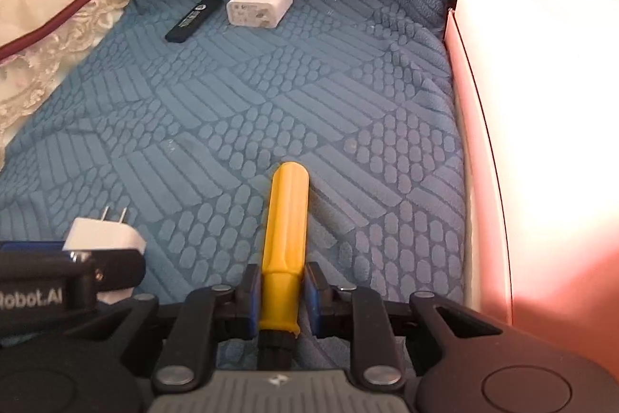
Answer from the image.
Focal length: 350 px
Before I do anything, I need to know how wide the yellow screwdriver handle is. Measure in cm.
1.7 centimetres
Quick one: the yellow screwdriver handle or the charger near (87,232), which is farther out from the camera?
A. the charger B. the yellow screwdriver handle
A. the charger
